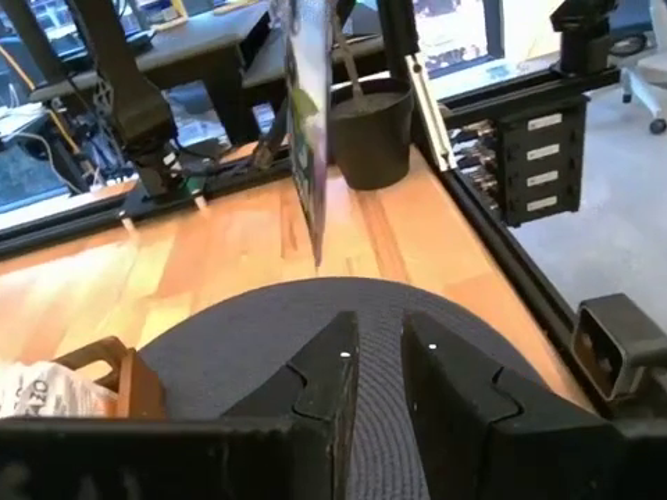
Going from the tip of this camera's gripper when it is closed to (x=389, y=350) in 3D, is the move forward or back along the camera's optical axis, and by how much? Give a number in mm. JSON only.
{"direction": "forward", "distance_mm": 223}

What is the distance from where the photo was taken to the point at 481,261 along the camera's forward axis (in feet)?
1.282

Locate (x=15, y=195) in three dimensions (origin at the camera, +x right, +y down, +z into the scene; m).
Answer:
(-2.222, -0.385, 3.159)

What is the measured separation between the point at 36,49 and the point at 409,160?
83.2cm

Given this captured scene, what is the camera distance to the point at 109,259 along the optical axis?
0.575m

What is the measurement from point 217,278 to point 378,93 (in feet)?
0.952

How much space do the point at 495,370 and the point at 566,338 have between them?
26.1 cm

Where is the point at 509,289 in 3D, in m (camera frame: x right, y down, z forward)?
(0.141, 0.032, 0.357)

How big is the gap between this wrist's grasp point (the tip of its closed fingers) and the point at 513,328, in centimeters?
24.9

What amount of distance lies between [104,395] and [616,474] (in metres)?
0.340

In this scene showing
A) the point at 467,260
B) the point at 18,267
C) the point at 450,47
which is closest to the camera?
the point at 467,260

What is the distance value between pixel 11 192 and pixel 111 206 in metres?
3.142

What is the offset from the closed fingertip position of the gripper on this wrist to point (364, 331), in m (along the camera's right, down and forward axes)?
(0.013, 0.044, 0.245)

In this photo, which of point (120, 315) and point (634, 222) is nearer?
point (120, 315)

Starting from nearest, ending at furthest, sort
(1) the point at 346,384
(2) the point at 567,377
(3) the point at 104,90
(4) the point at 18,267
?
(1) the point at 346,384 < (2) the point at 567,377 < (3) the point at 104,90 < (4) the point at 18,267

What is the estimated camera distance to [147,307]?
0.467 m

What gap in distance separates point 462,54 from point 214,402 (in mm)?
2944

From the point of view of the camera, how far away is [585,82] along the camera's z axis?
589 millimetres

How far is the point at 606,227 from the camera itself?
153.3 cm

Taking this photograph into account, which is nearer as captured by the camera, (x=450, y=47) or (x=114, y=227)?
(x=114, y=227)

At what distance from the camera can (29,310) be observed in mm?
523

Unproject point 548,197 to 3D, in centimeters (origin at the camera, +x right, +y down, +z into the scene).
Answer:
(32.4, -7.9, 67.1)

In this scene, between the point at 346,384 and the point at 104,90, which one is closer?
the point at 346,384

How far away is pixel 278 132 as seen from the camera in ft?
1.955

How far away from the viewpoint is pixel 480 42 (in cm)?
274.9

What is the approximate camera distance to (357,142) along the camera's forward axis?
50.1 centimetres

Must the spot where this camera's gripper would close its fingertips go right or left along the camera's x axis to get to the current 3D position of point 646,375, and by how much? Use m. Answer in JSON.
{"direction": "right", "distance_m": 0.149}
